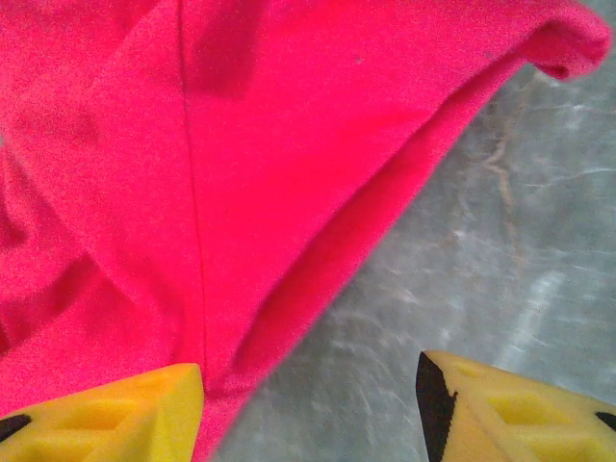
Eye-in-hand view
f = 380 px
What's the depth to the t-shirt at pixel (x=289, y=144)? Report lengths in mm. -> About 147 mm
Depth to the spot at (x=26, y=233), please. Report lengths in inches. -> About 5.8 in
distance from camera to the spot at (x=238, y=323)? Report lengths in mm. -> About 146 mm
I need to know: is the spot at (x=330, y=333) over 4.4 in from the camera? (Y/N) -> Y
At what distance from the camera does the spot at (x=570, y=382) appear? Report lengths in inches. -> About 6.0 in
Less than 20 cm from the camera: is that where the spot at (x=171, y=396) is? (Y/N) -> Y
